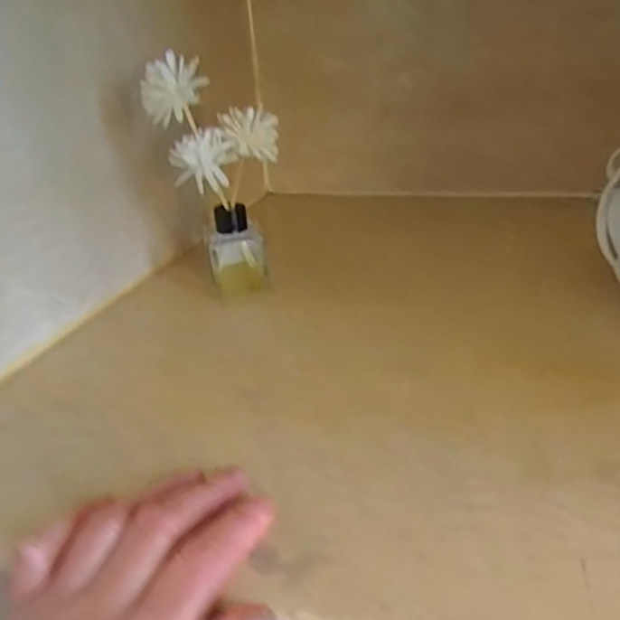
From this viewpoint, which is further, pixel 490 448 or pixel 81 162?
pixel 81 162

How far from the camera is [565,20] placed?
1.792 feet

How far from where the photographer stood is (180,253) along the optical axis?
523 mm

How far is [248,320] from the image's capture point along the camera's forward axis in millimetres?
401

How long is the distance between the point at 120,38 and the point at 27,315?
0.218m

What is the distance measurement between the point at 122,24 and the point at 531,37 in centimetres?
36.4

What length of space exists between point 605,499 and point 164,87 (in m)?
0.313

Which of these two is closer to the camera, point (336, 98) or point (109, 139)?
point (109, 139)

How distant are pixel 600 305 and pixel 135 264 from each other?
1.095ft

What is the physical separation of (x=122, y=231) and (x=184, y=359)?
5.81 inches

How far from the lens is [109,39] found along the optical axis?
0.426 metres

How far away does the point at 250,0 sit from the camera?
597 mm

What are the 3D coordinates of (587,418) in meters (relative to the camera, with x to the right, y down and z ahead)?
(0.128, 0.050, 0.281)

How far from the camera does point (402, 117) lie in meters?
0.627

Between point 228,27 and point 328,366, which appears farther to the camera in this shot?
point 228,27

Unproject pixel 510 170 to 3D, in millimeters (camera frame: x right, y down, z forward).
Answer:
(201, -140, 607)

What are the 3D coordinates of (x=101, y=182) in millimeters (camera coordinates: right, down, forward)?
(-148, -91, 430)

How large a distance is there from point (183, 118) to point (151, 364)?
0.499 ft

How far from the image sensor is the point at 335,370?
0.343 metres

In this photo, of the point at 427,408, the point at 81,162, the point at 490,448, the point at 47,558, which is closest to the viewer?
the point at 47,558

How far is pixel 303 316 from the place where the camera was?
399mm

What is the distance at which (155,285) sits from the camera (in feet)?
1.486

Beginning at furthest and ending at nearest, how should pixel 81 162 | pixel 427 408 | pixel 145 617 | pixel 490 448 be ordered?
pixel 81 162 → pixel 427 408 → pixel 490 448 → pixel 145 617
